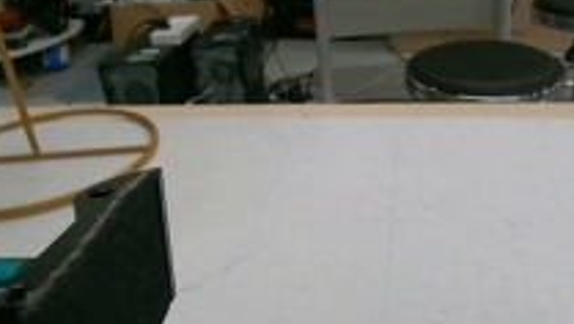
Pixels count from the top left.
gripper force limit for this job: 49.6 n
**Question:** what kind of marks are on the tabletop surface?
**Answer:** faint thin lines

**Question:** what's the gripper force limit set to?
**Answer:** 49.6 n

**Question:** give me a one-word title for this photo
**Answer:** workspace

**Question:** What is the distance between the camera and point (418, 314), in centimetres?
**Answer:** Looks like 24.7 cm.

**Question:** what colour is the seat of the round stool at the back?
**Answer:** the stool's seat is black.

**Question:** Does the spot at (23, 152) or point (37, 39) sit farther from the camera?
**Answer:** point (37, 39)

